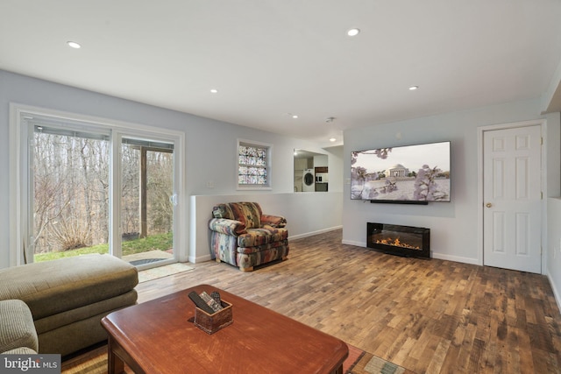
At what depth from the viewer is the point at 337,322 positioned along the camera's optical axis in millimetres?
2256

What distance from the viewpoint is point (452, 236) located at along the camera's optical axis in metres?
4.10

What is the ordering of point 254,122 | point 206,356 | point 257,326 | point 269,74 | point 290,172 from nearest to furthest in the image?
point 206,356, point 257,326, point 269,74, point 254,122, point 290,172

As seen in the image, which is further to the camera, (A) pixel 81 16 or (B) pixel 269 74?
(B) pixel 269 74

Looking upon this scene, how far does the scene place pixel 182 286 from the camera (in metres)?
3.05

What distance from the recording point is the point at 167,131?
392cm

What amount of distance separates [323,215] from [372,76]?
4.35m

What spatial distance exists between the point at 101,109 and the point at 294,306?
133 inches

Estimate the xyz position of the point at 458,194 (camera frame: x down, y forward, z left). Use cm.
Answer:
(11, 404, -285)

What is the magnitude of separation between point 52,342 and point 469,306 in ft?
11.5

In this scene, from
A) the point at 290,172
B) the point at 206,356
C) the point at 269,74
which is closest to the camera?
the point at 206,356

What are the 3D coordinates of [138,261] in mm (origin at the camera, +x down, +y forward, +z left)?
(1094, 3713, 2092)

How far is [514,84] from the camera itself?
297 cm

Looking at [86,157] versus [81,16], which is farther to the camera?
[86,157]

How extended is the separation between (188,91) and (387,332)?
3.37 m

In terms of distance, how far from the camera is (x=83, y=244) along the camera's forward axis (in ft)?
10.7

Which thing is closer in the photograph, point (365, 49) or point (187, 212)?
point (365, 49)

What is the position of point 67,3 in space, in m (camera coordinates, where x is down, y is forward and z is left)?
(-1.21, 1.67, 1.40)

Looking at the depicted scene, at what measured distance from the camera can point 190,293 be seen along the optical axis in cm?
153

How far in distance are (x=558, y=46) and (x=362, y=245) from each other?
12.6 ft

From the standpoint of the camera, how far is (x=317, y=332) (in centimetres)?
134

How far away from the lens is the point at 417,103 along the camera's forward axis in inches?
143

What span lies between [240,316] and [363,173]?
3.97 m
